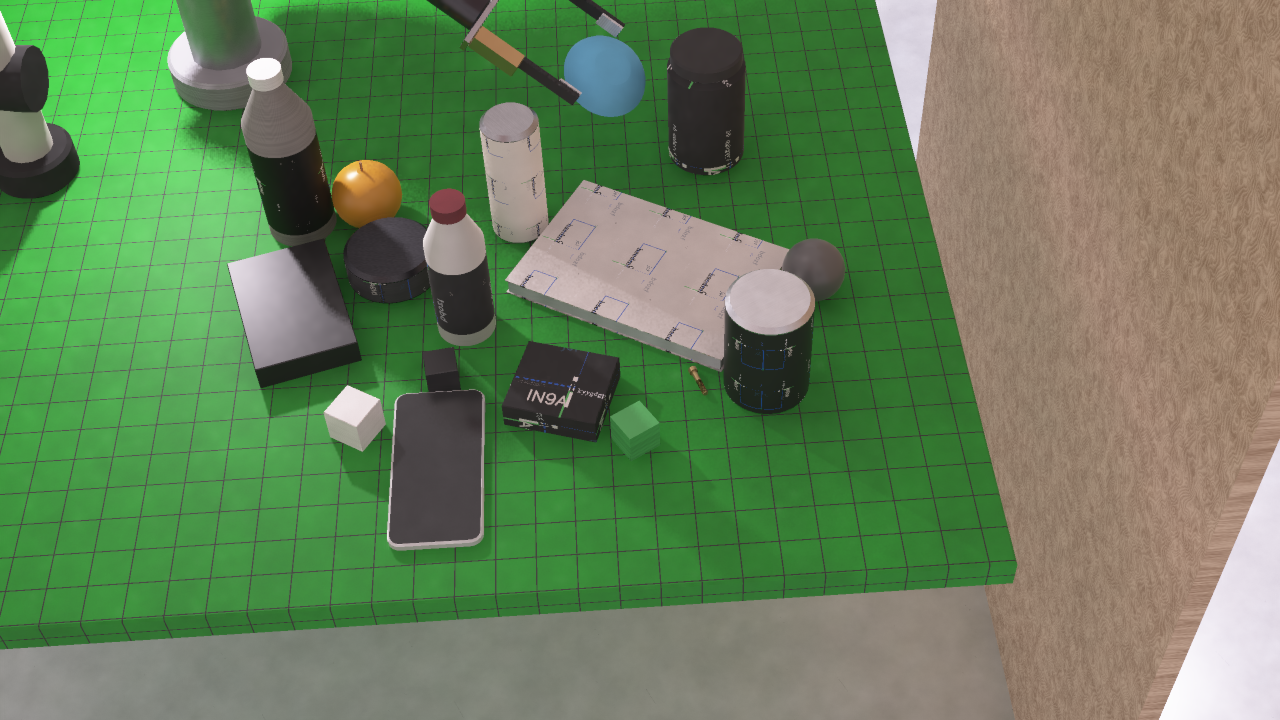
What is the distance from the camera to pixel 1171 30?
4.193 feet

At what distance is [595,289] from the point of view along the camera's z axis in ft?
4.842

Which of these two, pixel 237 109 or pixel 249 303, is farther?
pixel 237 109

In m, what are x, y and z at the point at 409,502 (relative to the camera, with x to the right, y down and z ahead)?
(-0.189, 0.117, 1.335)

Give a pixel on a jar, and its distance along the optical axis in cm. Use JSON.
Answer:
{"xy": [706, 101], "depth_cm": 151.7}

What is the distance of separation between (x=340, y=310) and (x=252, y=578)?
27.1cm

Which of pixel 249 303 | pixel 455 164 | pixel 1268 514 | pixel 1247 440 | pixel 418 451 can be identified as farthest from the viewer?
pixel 1268 514

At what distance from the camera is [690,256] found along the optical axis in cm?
150.0

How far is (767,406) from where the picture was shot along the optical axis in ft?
4.534

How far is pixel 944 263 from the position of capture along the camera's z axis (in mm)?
2195

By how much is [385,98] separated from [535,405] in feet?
1.548

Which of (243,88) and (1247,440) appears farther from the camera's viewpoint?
(243,88)

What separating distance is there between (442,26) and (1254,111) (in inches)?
36.24

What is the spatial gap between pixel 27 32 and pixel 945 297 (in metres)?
1.035

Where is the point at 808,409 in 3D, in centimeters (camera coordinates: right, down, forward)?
(14.4, 4.2, 139.8)

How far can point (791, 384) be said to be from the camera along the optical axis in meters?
1.368

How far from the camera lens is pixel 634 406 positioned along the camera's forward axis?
1.367 m

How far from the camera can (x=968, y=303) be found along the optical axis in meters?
2.064
